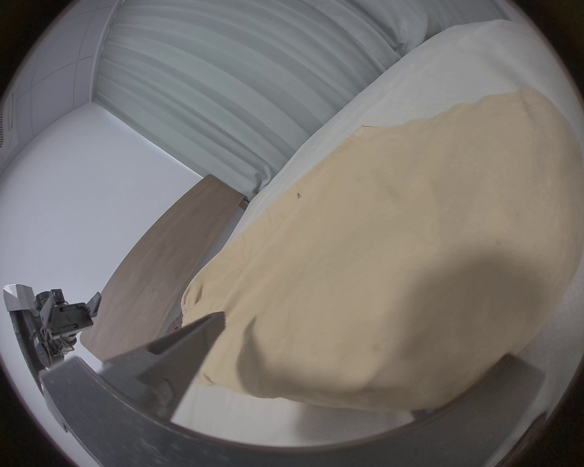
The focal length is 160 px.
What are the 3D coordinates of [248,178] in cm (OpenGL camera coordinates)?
(-33.8, 44.5, -120.4)

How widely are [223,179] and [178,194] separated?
0.383m

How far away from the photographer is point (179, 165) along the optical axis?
3.821 ft

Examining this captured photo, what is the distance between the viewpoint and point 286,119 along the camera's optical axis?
0.872m

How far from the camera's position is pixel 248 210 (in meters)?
0.972

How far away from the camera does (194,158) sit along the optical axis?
110.8 cm

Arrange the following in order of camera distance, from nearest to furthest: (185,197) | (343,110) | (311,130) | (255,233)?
1. (255,233)
2. (343,110)
3. (311,130)
4. (185,197)

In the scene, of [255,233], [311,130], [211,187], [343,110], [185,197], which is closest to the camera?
[255,233]

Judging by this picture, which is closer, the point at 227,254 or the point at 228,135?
the point at 227,254

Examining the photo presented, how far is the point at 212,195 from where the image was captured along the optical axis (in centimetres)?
117.9

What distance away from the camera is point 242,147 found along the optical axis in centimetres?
106.3

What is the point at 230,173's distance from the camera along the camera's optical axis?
1181 millimetres

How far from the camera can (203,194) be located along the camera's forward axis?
1140 millimetres

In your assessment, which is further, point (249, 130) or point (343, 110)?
point (249, 130)

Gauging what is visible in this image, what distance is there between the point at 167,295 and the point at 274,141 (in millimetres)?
1174

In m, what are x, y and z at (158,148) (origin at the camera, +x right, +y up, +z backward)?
(-1.223, 0.791, -1.073)

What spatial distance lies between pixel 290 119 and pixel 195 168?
0.904 metres

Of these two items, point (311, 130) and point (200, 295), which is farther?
point (311, 130)

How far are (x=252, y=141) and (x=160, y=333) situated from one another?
131.5cm

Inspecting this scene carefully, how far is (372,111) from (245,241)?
0.353m

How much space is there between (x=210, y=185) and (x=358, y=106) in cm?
120.4

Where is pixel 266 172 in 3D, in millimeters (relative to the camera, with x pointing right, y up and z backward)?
(-188, 483, -1175)

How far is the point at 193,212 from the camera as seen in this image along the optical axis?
1.028 m
